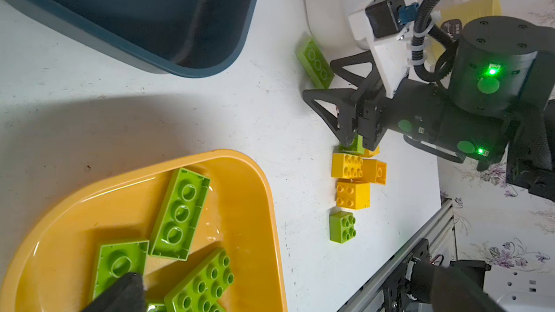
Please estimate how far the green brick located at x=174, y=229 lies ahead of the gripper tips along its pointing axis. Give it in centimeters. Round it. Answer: 12 cm
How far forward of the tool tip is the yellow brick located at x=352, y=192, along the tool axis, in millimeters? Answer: 261 mm
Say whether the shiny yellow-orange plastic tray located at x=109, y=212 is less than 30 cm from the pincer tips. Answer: yes
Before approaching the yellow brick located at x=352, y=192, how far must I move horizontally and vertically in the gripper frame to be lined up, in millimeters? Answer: right 87 mm, down 185 mm
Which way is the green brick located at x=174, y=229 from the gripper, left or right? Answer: left
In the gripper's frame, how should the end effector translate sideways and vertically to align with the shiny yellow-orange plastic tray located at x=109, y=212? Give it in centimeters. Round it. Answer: left 13 cm, down 7 cm
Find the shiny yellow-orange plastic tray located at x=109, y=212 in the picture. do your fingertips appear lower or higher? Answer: lower
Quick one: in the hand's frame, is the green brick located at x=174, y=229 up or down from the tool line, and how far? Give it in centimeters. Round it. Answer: down 10 cm
